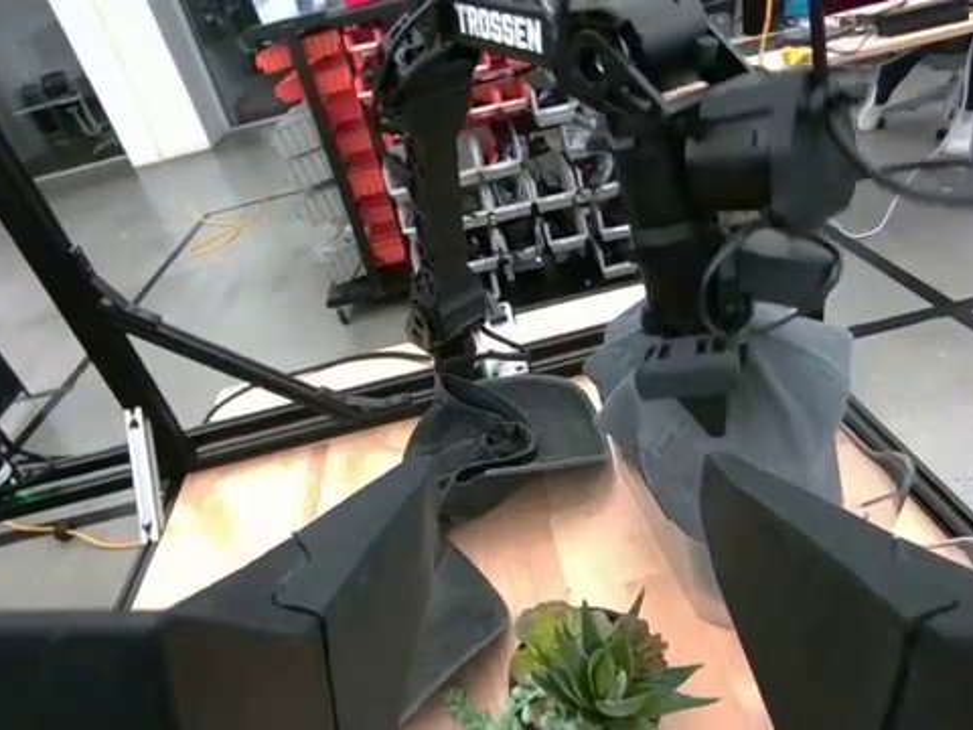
Prompt: Before grasping the small potted plant, what lateral and vertical alignment move is needed (meters)? Count right and up as positive.
Response: (0.041, -0.244)

Prompt: Before grasping the white label at [487, 29], what lateral and vertical alignment move is needed (meters)? Use signs: + is right and up.
Response: (-0.021, 0.115)

Prompt: Find the depth of the small potted plant. I need it in meters.
Response: 0.377

